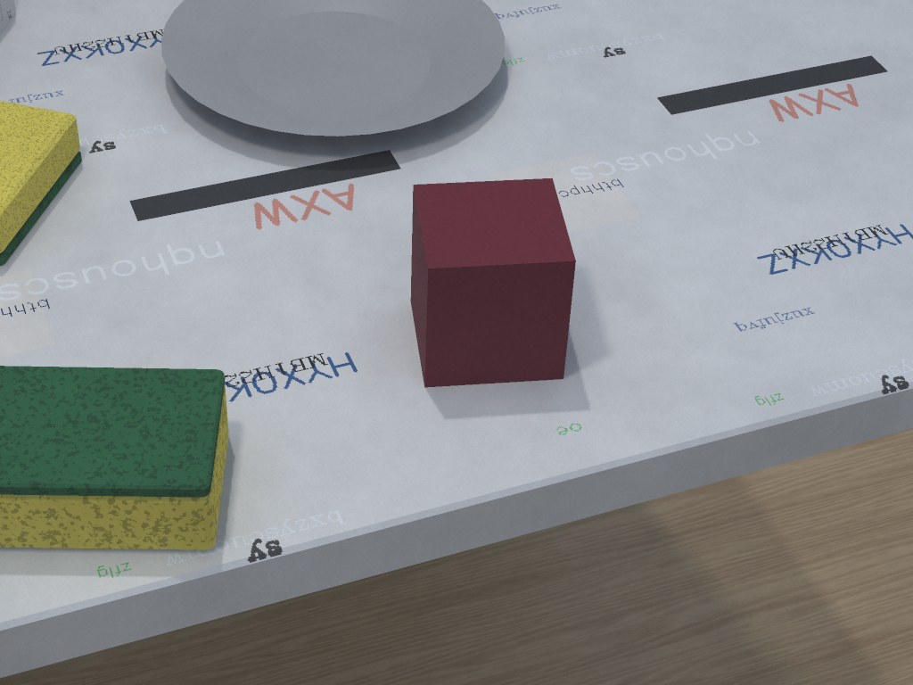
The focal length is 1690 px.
### Is the plate at column 333, row 61 nearer to the point the photo was taken from than the block at column 490, row 282?
a. No
b. Yes
a

### How far is the surface at column 69, row 330 from me, looking through this camera?
a. 46.1 cm
b. 73.0 cm
c. 29.1 cm
d. 18.4 cm
b

### The surface at column 844, row 619 is further than the surface at column 239, row 58 by how much?
a. 13.9 cm
b. 40.4 cm
c. 68.9 cm
d. 23.7 cm
c

### Tell me how far into the scene the surface at column 151, row 509 sits, measured from the camera.
a. 101.5 cm
b. 166.0 cm
c. 271.3 cm
d. 62.1 cm
d

### the surface at column 185, row 427 further from lens than the surface at column 271, row 126
a. No
b. Yes
a

